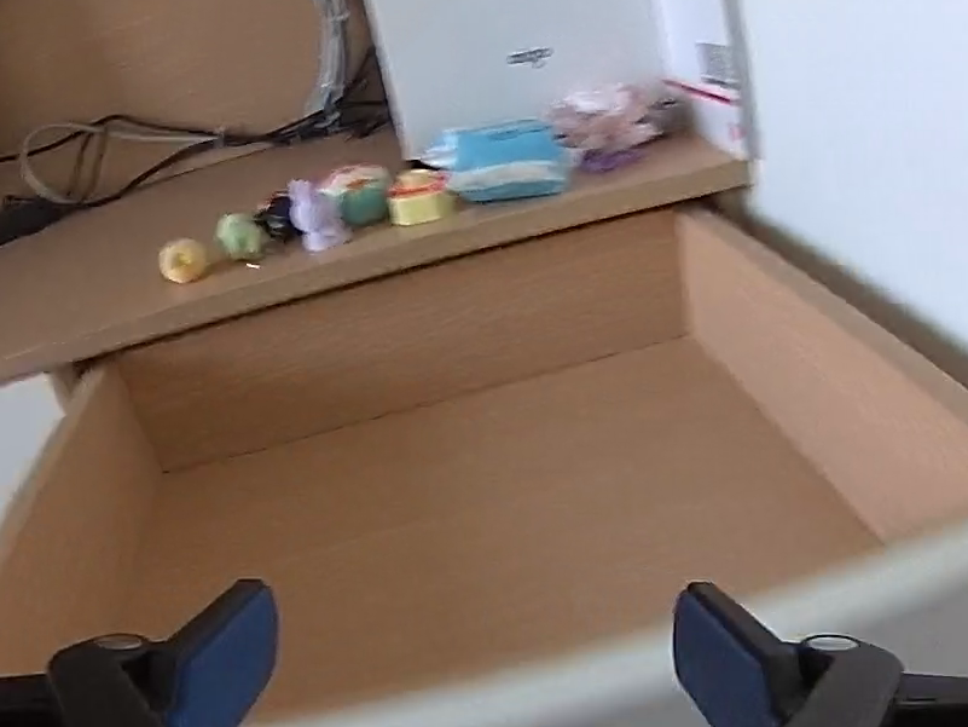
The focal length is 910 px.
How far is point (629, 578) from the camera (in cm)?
40.5
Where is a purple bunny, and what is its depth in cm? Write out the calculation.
Location: (314, 214)
Edges: (299, 180), (331, 248)
Size in the image = √((331 - 299)² + (248 - 180)²) = 75 px
Actual size ≈ 4.7 cm
Depth = focal length · actual size / size in the image = 910 · 4.7 / 75 = 57.0 cm
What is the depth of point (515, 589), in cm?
41.6
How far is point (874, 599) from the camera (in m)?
0.208
